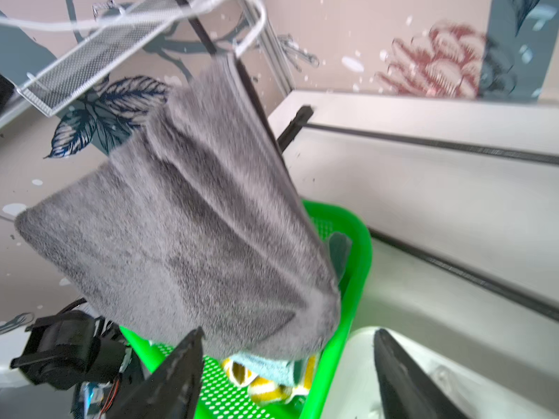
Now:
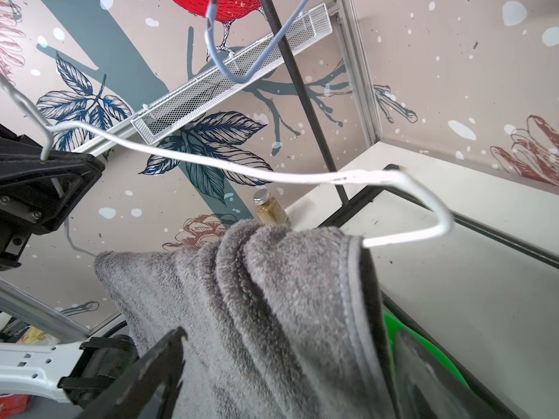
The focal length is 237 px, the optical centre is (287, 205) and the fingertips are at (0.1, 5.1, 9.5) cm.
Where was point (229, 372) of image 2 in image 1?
[179, 229]
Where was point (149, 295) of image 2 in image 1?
[90, 219]
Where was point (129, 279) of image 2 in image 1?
[65, 210]
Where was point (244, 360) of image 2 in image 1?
[190, 200]
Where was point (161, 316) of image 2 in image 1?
[107, 239]
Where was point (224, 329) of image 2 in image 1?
[167, 185]
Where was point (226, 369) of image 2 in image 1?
[176, 229]
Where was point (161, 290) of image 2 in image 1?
[102, 201]
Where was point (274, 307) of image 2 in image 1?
[197, 132]
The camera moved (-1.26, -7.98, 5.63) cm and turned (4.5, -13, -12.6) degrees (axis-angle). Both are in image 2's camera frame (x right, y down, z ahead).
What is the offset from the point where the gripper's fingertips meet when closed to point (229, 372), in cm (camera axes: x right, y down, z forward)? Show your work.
In image 1: (179, 229)
Lens distortion: small
Without the rotation = (179, 229) rotated by (-4.5, 13, 12.6) degrees = (234, 228)
Parallax in y = 228 - 372 = -144 px
Pixels from centre = 228 - 205 = 23 px
Depth = (focal length · move down - pixels from centre · move ahead) / parallax = (237 · (-7.98) - 23 · 5.63) / (-144) = (-1891.26 - 129.49) / (-144) = -2020.75 / (-144) = 14.0 cm
Right of the camera ≈ -3.4 cm
Down from the camera ≈ 9.2 cm
Offset = (right, down, depth) - fingertips = (-3.4, 9.2, 14.0) - (0.1, 5.1, 9.5) = (-3.5, 4.1, 4.5) cm
Between the fingers? no
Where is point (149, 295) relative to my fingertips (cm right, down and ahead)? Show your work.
In image 1: (90, 219)
Lens distortion: small
Without the rotation = (90, 219) rotated by (-4.5, 13, 12.6) degrees = (167, 202)
Parallax in y = 202 - 295 = -93 px
Pixels from centre = 202 - 205 = -3 px
Depth = (focal length · move down - pixels from centre · move ahead) / parallax = (237 · (-7.98) - (-3) · 5.63) / (-93) = (-1891.26 - (-16.89)) / (-93) = -1874.37 / (-93) = 20.2 cm
Right of the camera ≈ -11.8 cm
Down from the camera ≈ 7.1 cm
Offset = (right, down, depth) - fingertips = (-11.8, 7.1, 20.2) - (0.1, 5.1, 9.5) = (-11.9, 2.0, 10.7) cm
Between the fingers? no
